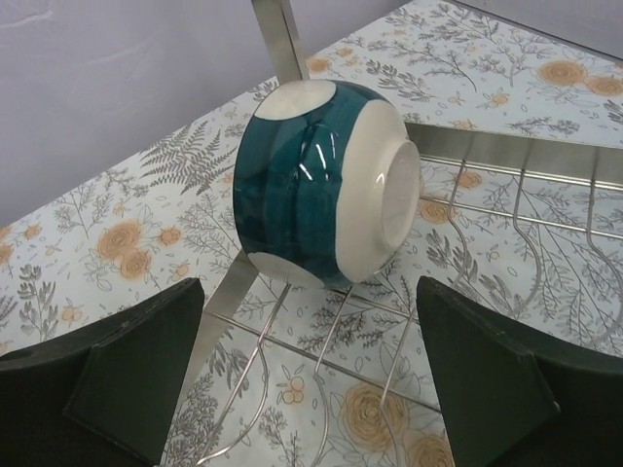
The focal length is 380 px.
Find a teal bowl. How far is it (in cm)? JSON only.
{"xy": [327, 170], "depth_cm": 15.8}
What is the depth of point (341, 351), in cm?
25.4
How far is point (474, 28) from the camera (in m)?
0.434
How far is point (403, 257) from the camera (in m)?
0.284
